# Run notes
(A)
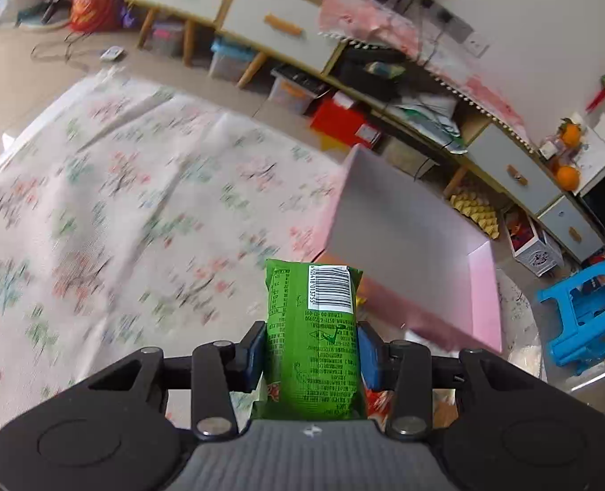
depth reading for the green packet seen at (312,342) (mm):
130
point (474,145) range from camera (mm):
999
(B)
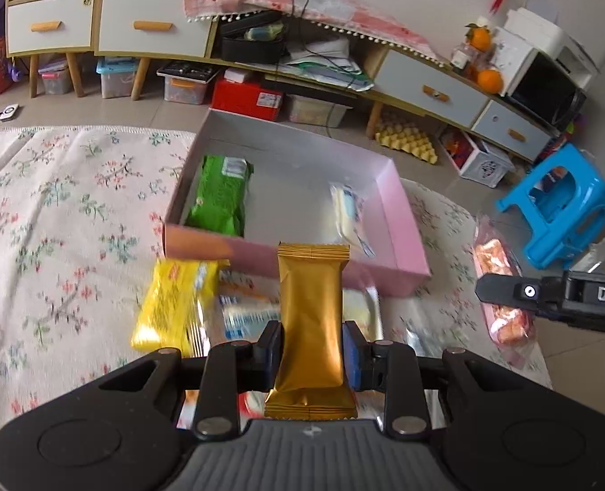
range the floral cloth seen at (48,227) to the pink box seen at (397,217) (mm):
388
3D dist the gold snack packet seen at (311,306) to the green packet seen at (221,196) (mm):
163
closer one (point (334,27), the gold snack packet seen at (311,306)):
gold snack packet seen at (311,306)
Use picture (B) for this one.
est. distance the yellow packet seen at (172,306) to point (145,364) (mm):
149
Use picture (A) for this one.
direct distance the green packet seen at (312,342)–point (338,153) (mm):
1013
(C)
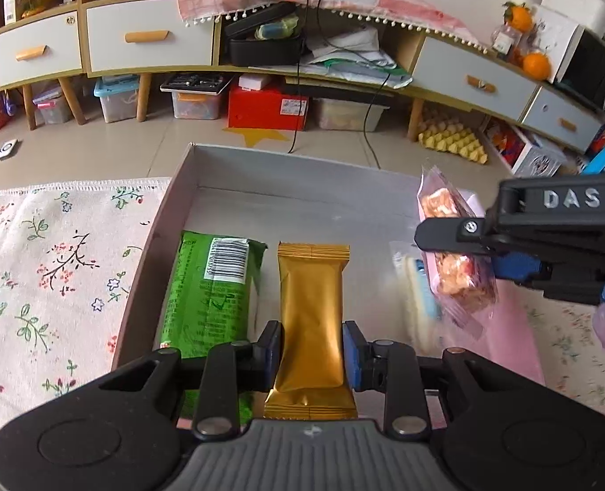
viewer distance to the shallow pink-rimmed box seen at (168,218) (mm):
202
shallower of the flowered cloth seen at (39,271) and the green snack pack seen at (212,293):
green snack pack
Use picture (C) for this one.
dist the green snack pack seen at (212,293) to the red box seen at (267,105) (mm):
829
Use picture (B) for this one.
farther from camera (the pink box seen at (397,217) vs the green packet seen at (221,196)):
pink box
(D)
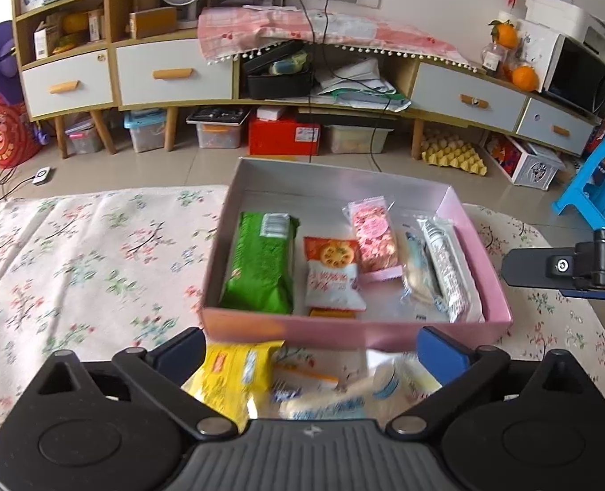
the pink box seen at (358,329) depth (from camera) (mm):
227
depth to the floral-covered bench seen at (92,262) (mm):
278
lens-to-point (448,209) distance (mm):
365
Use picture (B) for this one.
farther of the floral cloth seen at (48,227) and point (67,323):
floral cloth seen at (48,227)
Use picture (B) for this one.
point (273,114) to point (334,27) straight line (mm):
366
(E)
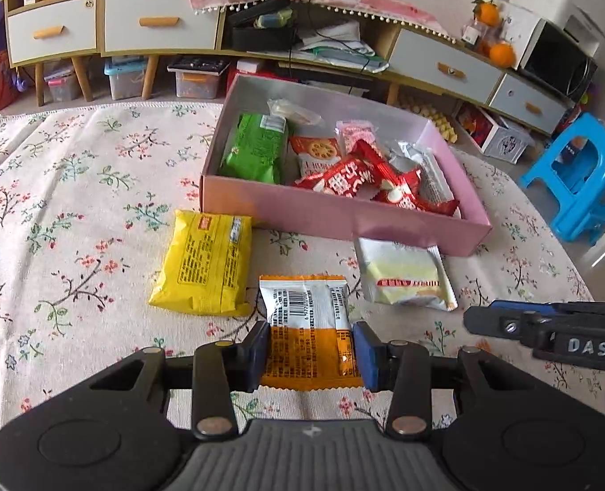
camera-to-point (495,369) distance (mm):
79
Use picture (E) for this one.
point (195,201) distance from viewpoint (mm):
261
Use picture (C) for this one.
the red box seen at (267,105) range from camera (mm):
874
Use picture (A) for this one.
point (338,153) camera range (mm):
1074
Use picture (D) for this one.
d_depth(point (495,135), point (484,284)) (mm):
972
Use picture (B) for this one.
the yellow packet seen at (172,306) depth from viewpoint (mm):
225
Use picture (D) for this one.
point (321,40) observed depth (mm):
806
